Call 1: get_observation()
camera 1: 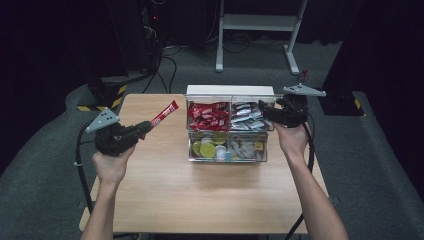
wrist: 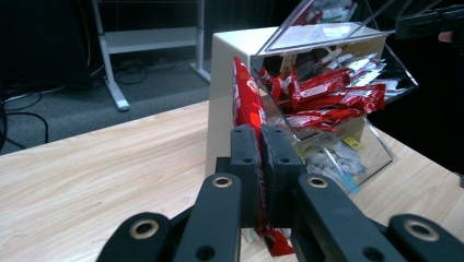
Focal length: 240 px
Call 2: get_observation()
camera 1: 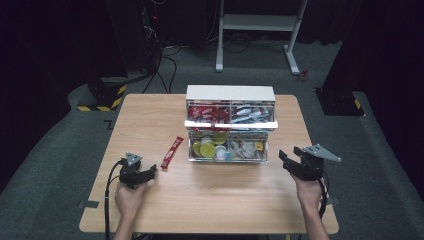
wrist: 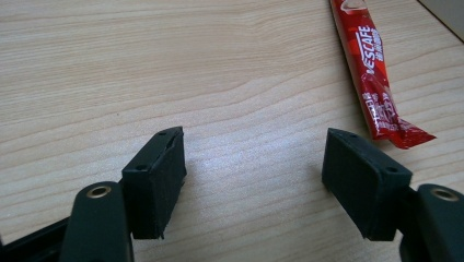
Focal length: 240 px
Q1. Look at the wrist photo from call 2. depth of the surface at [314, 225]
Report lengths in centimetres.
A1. Around 9.8 centimetres.

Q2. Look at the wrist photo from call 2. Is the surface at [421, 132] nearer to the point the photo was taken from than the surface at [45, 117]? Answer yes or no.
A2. yes

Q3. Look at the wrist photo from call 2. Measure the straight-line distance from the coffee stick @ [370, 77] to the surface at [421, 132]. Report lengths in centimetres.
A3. I'd say 3.5 centimetres.

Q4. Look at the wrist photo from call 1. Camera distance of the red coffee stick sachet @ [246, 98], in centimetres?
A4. 13.8 centimetres.

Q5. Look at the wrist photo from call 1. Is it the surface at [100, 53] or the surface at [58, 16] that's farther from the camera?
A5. The surface at [100, 53] is more distant.

